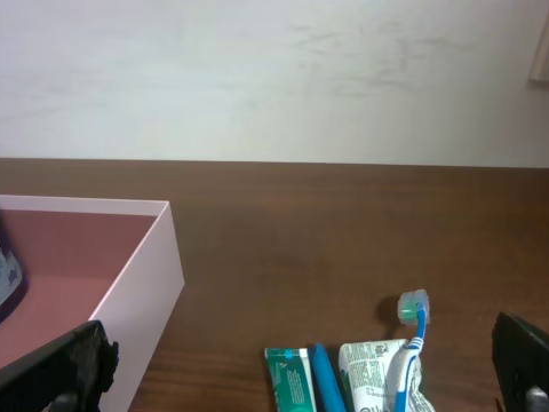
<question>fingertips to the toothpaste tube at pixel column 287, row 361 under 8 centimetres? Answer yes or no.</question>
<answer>No</answer>
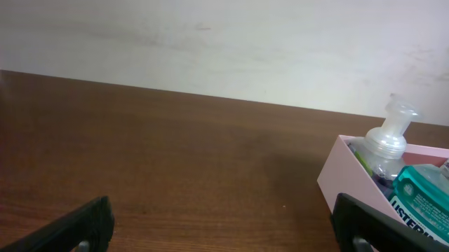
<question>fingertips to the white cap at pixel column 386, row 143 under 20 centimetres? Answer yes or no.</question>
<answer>No</answer>
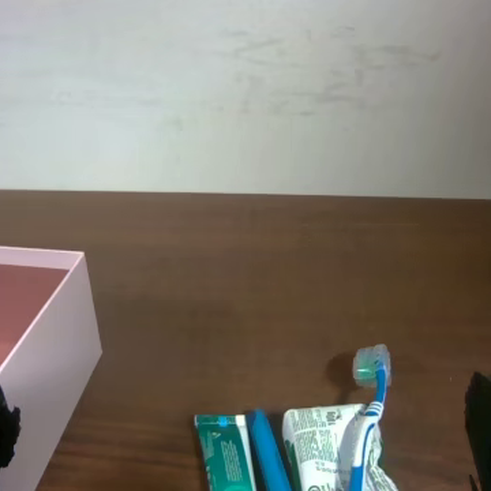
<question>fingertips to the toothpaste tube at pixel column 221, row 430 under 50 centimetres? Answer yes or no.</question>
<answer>Yes</answer>
